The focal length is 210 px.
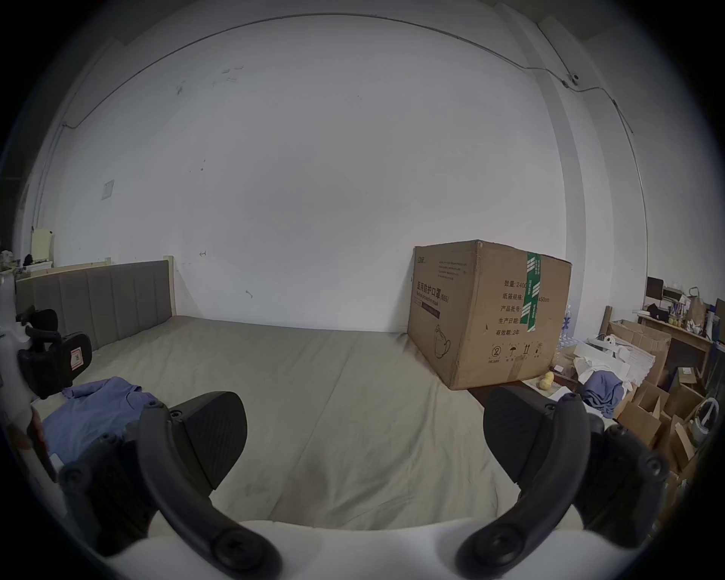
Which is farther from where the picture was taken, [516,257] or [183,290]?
[183,290]

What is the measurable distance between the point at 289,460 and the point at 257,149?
142.2 centimetres

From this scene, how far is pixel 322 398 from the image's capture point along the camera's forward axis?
0.56 metres

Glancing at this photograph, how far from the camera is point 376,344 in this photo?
1002 millimetres

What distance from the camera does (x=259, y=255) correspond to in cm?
109.7

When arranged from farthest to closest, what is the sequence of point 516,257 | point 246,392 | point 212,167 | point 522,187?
point 522,187 > point 212,167 > point 516,257 > point 246,392

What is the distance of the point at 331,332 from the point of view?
1.12 metres

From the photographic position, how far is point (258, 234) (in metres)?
1.08

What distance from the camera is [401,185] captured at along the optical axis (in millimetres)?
1106

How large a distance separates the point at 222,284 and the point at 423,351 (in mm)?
1155

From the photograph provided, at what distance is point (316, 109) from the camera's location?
981mm

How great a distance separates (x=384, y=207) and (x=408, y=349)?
752 mm

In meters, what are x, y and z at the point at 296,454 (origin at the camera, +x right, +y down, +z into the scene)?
(-0.135, 0.338, 0.347)

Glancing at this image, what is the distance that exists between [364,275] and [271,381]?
740 mm

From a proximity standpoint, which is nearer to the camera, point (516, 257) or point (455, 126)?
point (516, 257)

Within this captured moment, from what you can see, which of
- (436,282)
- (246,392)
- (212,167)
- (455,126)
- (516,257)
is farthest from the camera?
(455,126)

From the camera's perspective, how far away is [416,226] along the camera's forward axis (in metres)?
1.15

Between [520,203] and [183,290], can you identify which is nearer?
[183,290]

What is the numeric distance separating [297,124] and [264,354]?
1.26 meters

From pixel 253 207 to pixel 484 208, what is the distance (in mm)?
1391

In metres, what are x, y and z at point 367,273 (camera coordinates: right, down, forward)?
(0.032, -0.095, 1.171)

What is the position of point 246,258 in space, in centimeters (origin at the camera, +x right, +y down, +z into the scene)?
(-64.9, -17.8, 109.2)

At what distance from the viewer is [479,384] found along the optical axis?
2.102 ft
